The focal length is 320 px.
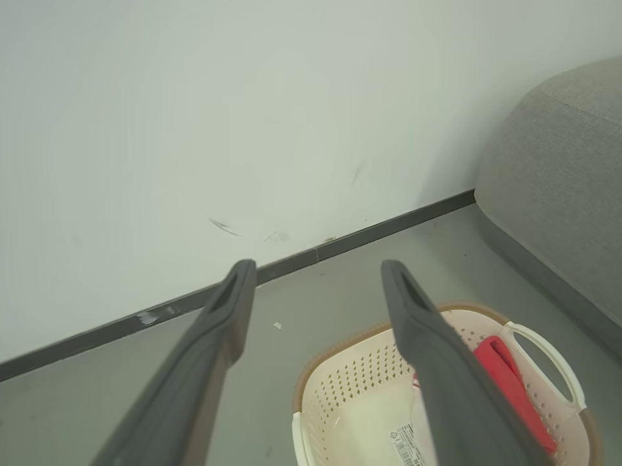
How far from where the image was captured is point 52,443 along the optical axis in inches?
18.47

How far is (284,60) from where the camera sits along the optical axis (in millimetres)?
407

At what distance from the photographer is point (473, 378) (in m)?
0.068

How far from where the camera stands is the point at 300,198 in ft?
1.858

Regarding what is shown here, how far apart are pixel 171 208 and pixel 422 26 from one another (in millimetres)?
457

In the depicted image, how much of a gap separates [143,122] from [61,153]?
4.07 inches

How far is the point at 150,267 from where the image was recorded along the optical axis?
54.7cm

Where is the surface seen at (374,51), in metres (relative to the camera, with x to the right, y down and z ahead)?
(0.090, -0.258, 0.437)

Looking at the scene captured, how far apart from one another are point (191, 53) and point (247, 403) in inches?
19.11

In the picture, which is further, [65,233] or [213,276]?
[213,276]

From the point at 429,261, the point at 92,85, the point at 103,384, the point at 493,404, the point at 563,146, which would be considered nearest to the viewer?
the point at 493,404

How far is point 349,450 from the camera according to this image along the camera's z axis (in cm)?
42.0

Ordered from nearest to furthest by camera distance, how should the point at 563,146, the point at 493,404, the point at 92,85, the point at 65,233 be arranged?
the point at 493,404
the point at 92,85
the point at 563,146
the point at 65,233

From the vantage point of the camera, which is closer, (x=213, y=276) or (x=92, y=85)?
(x=92, y=85)

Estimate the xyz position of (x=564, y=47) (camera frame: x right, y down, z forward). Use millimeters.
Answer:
(472, -347, 541)

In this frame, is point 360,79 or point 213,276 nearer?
point 360,79

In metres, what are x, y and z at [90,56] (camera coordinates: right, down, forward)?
(-0.237, -0.190, 0.336)

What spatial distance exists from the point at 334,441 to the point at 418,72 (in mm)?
550

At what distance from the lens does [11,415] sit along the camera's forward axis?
1.649 ft

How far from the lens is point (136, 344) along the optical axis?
57.5 cm

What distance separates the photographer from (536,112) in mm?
437

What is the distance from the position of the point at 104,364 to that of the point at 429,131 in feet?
2.309

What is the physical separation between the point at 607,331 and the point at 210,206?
62.1 centimetres
